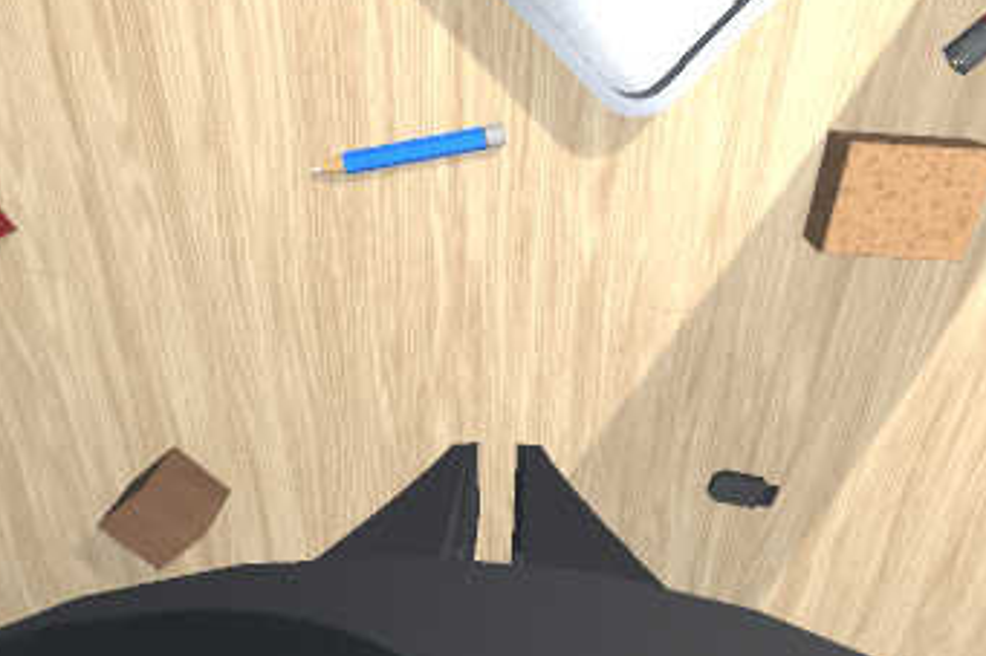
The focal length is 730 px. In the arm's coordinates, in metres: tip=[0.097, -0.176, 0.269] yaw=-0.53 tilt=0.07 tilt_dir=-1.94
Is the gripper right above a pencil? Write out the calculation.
Pencil: pixel (417, 151)
Where the gripper would land: (517, 152)
Gap right in the image ≈ -0.044 m
Gap up in the image ≈ 0.001 m
Image right, in the arm's axes = (cos(yaw), sin(yaw)) = (cos(-0.53), sin(-0.53)) = (0.863, -0.506)
Image up, in the arm's axes = (-sin(yaw), cos(yaw)) = (0.506, 0.863)
Move = gap right × image right + gap up × image up = -0.044 × (0.863, -0.506) + 0.001 × (0.506, 0.863) = (-0.037, 0.023) m
Target = tip + move = (0.097, -0.176) + (-0.037, 0.023) = (0.060, -0.153) m
Distance to move = √((-0.037)² + 0.023²) = 0.044 m
Lined up (within 0.02 m)? 0.044 ≥ 0.02, so no
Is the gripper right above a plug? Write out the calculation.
Plug: pixel (741, 489)
Where the gripper would land: (517, 152)
Gap right in the image ≈ 0.129 m
Gap up in the image ≈ -0.181 m
Image right, in the arm's axes = (cos(yaw), sin(yaw)) = (cos(-0.53), sin(-0.53)) = (0.863, -0.506)
Image up, in the arm's axes = (-sin(yaw), cos(yaw)) = (0.506, 0.863)
Move = gap right × image right + gap up × image up = 0.129 × (0.863, -0.506) + (-0.181) × (0.506, 0.863) = (0.020, -0.221) m
Target = tip + move = (0.097, -0.176) + (0.020, -0.221) = (0.117, -0.397) m
Distance to move = √(0.020² + (-0.221)²) = 0.222 m
Lined up (within 0.02 m)? 0.222 ≥ 0.02, so no
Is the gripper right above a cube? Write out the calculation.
Cube: pixel (166, 510)
Where the gripper would land: (517, 152)
Gap right in the image ≈ -0.182 m
Gap up in the image ≈ -0.175 m
Image right, in the arm's axes = (cos(yaw), sin(yaw)) = (cos(-0.53), sin(-0.53)) = (0.863, -0.506)
Image up, in the arm's axes = (-sin(yaw), cos(yaw)) = (0.506, 0.863)
Move = gap right × image right + gap up × image up = -0.182 × (0.863, -0.506) + (-0.175) × (0.506, 0.863) = (-0.246, -0.059) m
Target = tip + move = (0.097, -0.176) + (-0.246, -0.059) = (-0.149, -0.235) m
Distance to move = √((-0.246)² + (-0.059)²) = 0.253 m
Lined up (within 0.02 m)? 0.253 ≥ 0.02, so no
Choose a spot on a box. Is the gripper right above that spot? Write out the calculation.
Box: pixel (897, 195)
Where the gripper would land: (517, 152)
Gap right in the image ≈ 0.162 m
Gap up in the image ≈ -0.010 m
Image right, in the arm's axes = (cos(yaw), sin(yaw)) = (cos(-0.53), sin(-0.53)) = (0.863, -0.506)
Image up, in the arm's axes = (-sin(yaw), cos(yaw)) = (0.506, 0.863)
Move = gap right × image right + gap up × image up = 0.162 × (0.863, -0.506) + (-0.010) × (0.506, 0.863) = (0.135, -0.091) m
Target = tip + move = (0.097, -0.176) + (0.135, -0.091) = (0.232, -0.267) m
Distance to move = √(0.135² + (-0.091)²) = 0.163 m
Lined up (within 0.02 m)? 0.163 ≥ 0.02, so no
